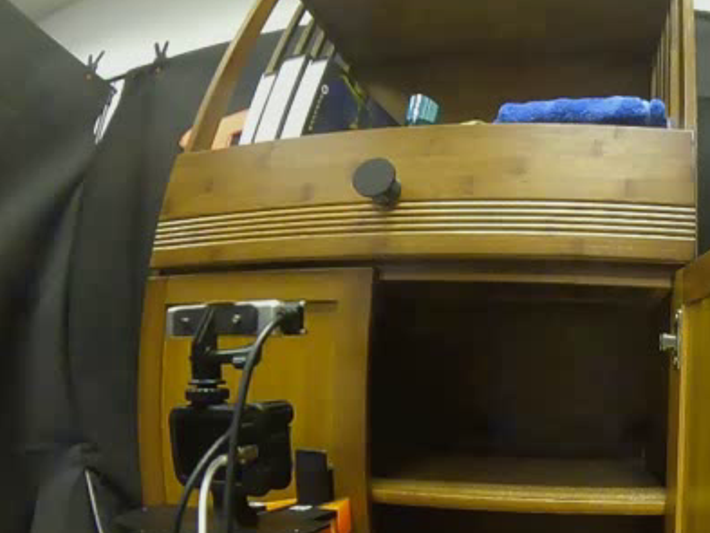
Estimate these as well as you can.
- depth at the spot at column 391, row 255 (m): 0.534
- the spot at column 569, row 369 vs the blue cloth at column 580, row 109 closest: blue cloth at column 580, row 109
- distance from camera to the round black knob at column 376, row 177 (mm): 527
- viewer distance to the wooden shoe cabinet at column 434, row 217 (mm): 533
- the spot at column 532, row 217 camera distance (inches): 19.8
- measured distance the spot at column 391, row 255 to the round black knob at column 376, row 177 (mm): 81
